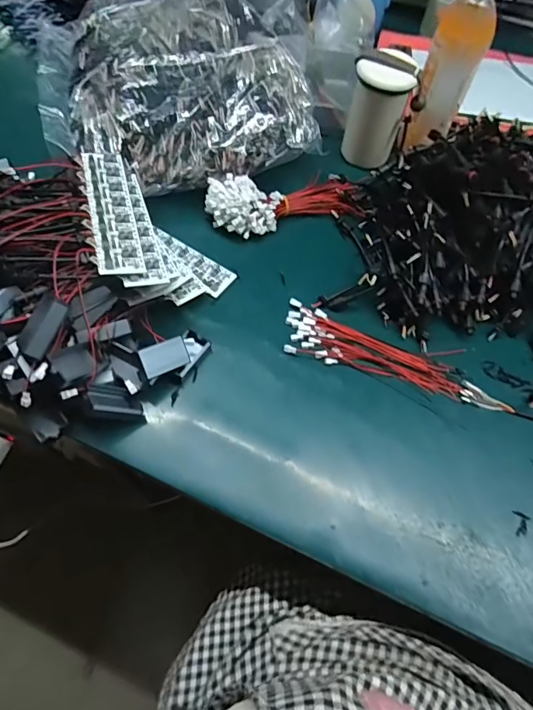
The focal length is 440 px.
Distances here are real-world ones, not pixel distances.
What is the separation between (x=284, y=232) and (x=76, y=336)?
0.916 ft

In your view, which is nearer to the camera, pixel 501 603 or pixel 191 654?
pixel 501 603

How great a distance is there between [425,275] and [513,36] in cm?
60.5

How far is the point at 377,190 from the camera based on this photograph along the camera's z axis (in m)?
0.56

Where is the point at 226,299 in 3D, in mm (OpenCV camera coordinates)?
(-45, -63, 497)

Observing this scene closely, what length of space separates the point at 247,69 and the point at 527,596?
0.62m

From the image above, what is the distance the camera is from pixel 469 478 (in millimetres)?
419

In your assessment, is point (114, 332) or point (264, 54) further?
point (264, 54)

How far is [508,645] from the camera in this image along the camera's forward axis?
1.177 feet

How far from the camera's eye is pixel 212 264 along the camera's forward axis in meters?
0.51

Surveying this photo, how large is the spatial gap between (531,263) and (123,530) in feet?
2.31

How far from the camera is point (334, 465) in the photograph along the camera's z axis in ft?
1.36

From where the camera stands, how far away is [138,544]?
74.2 centimetres

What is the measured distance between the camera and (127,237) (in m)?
0.41

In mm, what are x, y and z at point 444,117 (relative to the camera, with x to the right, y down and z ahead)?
(226, -301, 558)

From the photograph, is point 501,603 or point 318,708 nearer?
point 318,708

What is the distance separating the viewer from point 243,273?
51.7cm

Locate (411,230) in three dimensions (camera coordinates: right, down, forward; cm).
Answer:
(16.4, -14.1, 49.8)

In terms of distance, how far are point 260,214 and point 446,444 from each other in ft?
1.08

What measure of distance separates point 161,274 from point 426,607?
0.37 metres

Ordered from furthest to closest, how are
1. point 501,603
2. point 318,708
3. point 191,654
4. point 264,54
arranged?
point 264,54, point 191,654, point 501,603, point 318,708

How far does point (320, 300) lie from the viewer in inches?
19.54

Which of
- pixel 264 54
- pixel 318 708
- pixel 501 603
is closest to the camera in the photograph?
pixel 318 708
